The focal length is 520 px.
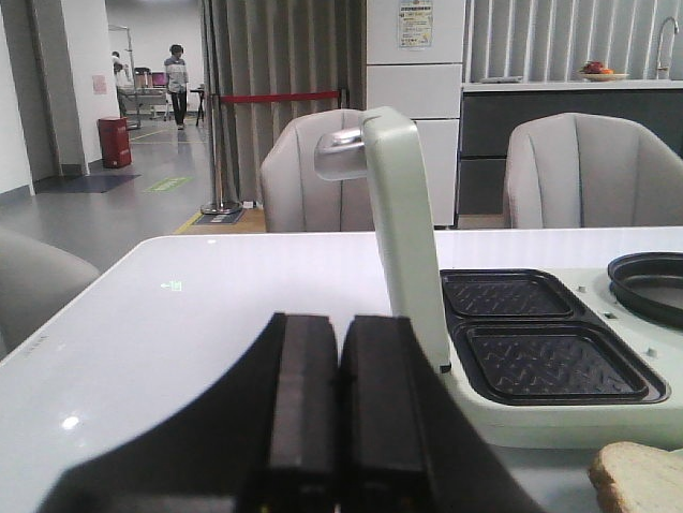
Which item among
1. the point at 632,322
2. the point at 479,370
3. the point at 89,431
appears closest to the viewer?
the point at 479,370

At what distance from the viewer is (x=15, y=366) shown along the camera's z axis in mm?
534

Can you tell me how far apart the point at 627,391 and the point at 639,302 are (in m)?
0.13

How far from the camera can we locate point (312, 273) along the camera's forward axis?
76.4 centimetres

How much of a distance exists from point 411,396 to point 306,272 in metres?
0.68

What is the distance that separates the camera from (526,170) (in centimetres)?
131.8

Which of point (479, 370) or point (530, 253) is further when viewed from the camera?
point (530, 253)

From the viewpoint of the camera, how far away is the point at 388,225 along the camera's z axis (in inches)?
12.75

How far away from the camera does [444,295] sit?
54.8cm

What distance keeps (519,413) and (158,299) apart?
484 millimetres

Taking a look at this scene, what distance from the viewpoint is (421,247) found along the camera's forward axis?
32.7cm

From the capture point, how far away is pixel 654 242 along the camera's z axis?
2.809 ft

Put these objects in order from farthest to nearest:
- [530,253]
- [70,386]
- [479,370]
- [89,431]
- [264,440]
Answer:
1. [530,253]
2. [70,386]
3. [89,431]
4. [479,370]
5. [264,440]

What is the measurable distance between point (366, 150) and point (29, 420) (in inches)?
14.34

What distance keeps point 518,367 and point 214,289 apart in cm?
43.3

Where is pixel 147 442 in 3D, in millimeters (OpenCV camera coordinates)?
(-25, 24, 71)

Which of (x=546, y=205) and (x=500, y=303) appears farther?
(x=546, y=205)

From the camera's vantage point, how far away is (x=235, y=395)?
0.09 m

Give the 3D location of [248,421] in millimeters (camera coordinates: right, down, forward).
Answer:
(-14, 24, 78)

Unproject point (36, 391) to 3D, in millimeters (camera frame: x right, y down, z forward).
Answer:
(-279, 123, 492)

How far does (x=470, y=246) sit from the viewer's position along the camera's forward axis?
855 millimetres

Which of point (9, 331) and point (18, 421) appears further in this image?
point (9, 331)
